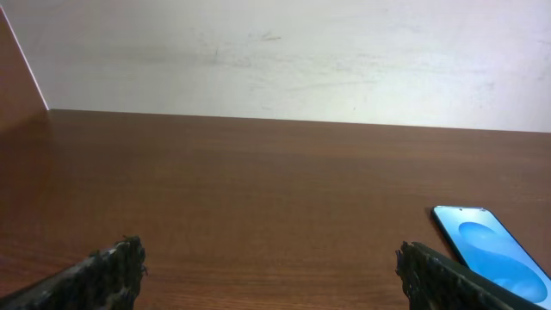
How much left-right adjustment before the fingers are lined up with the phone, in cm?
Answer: right by 23.6 cm
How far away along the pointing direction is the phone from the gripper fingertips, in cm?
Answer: 15.8 cm
